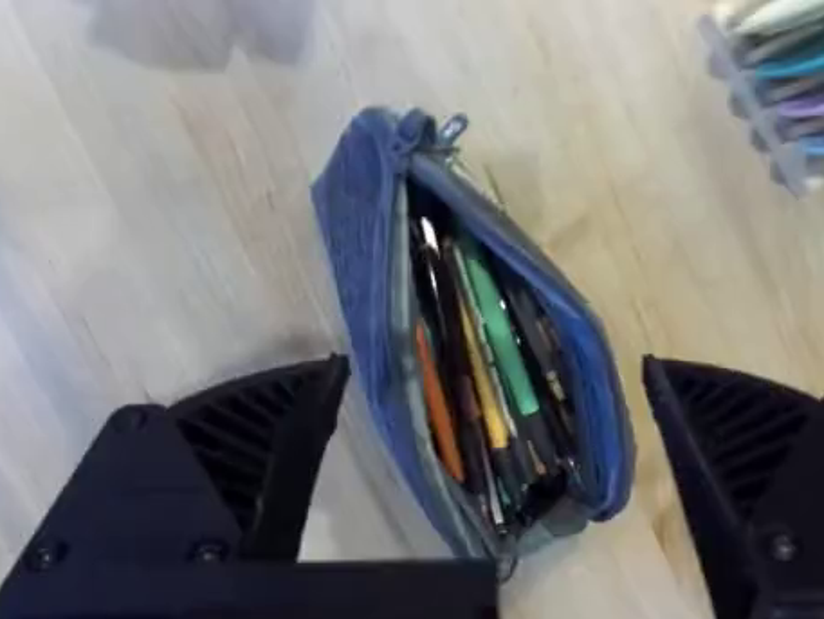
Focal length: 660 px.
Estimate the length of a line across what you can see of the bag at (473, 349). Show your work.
Physical size ≈ 23.5 cm
Edges: (351, 122), (572, 533)
Apparent size = sqrt((572 - 351)^2 + (533 - 122)^2) = 467 px
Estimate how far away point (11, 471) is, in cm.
32.1
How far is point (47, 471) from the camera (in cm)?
32.5
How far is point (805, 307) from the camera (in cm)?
42.4
